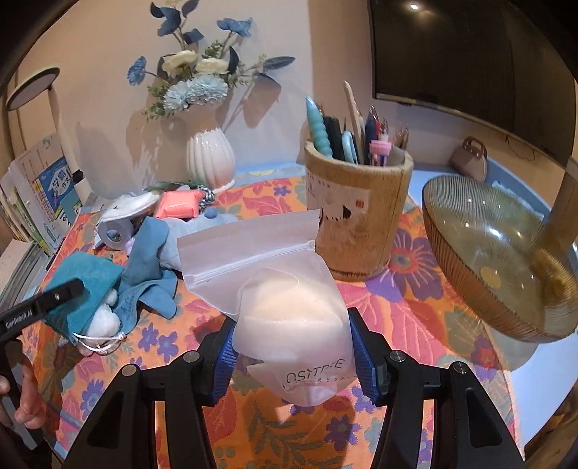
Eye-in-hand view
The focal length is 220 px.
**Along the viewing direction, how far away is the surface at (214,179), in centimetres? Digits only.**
35.7

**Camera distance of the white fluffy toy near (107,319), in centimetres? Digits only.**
16.9

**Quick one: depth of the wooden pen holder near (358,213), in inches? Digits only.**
6.4

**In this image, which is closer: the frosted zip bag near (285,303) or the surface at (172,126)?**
frosted zip bag near (285,303)

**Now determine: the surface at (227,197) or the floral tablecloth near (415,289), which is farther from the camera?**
surface at (227,197)

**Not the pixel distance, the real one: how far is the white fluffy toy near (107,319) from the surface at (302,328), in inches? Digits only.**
8.6

